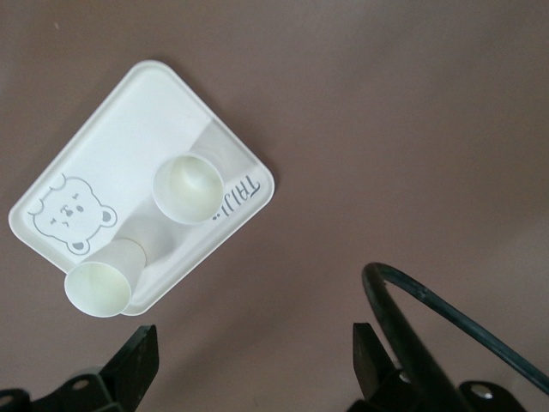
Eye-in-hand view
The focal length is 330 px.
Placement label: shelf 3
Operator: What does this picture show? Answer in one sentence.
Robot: A white tray with a cartoon bear drawing and two white cups on it rests on a brown surface, with black gripper parts at the bottom of the view.
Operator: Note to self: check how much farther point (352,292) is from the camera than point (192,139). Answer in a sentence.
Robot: How much farther point (352,292) is than point (192,139) from the camera: 0.084 meters.
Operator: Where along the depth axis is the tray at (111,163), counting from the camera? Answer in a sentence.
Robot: The estimated depth of the tray at (111,163) from the camera is 0.416 meters.
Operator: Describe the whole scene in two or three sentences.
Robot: A plain brown surface fills most of the view, and a white tray with rounded corners sits on it toward the left. The tray has a line drawing of a bear and some dark lettering, and two white cups stand on it. Black gripper fingers reach in from the bottom, with a bent black cable or rod at the lower right.
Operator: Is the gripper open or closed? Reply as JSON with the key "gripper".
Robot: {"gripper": "open"}
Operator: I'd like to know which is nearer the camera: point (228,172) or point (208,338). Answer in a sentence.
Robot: The nearer to the camera, of point (228,172) and point (208,338), is point (228,172).
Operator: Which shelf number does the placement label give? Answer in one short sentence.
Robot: The label gives shelf 3.
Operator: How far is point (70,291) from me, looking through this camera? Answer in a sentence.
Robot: The camera's distance to point (70,291) comes out to 0.384 meters.
